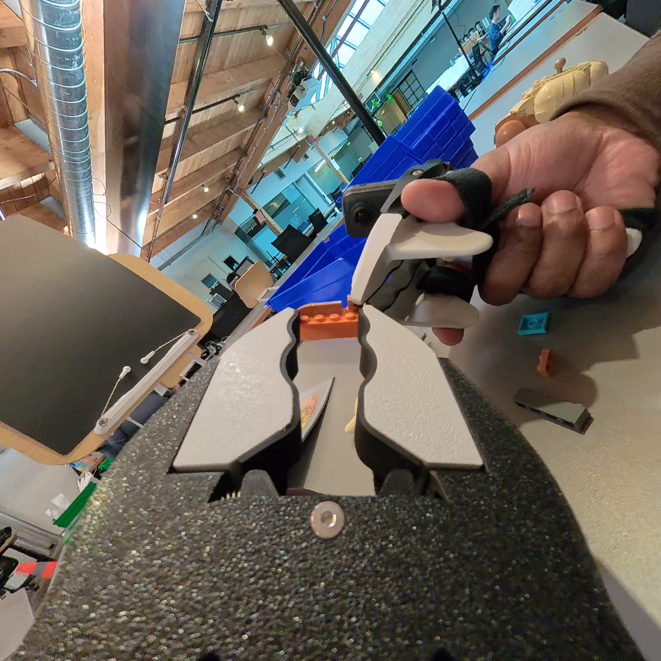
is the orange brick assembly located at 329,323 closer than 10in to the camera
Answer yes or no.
yes
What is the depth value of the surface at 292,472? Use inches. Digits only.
10.8
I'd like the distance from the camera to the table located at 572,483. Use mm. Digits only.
123
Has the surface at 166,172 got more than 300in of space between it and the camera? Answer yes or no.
no
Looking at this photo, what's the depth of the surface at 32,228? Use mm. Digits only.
535
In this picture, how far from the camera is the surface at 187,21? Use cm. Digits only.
311.3
